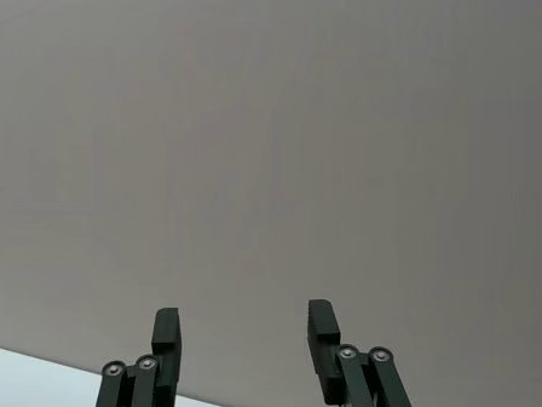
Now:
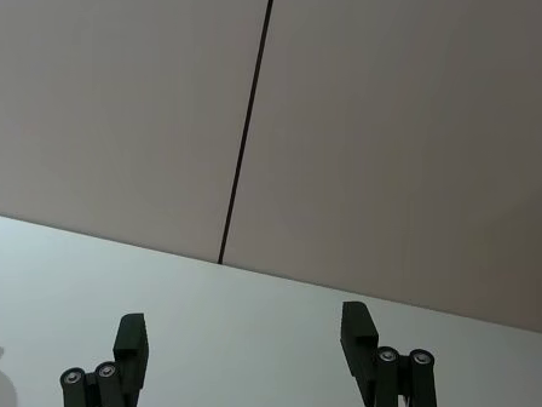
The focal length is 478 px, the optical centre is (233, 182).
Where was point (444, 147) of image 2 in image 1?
out of view
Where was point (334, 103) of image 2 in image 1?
out of view
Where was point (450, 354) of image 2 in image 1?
out of view
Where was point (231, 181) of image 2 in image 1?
out of view
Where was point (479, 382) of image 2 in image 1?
out of view
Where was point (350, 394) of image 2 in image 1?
out of view
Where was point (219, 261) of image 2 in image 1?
out of view
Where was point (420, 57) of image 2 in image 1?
out of view
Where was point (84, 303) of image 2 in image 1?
out of view
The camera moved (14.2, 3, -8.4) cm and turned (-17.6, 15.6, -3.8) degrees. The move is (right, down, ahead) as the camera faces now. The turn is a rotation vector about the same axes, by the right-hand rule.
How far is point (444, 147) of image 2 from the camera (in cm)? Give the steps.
Match in image 1: out of view, so can't triangulate
Depth ≈ 42.8 cm
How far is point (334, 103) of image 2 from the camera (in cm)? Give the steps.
Match in image 1: out of view, so can't triangulate
Depth ≈ 42.3 cm
